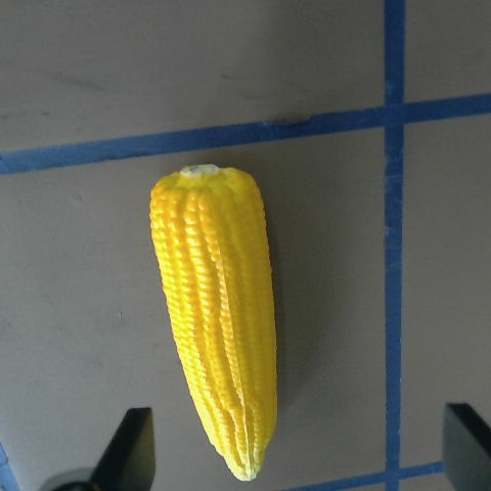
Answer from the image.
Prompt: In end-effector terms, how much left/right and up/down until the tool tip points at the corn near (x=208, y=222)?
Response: left: 3.2 cm; up: 6.4 cm

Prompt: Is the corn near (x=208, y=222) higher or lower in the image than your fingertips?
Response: higher

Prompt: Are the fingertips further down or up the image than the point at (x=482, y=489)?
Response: up

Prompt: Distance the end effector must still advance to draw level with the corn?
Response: approximately 3.9 cm

